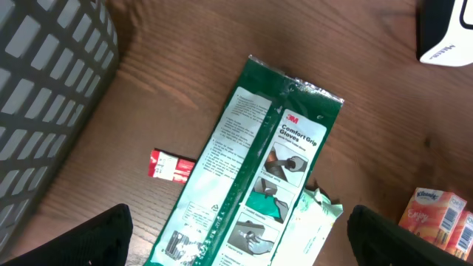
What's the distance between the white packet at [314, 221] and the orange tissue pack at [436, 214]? Approximately 0.154 m
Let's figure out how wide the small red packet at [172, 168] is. Approximately 0.033 m
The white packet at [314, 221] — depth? Approximately 0.293 m
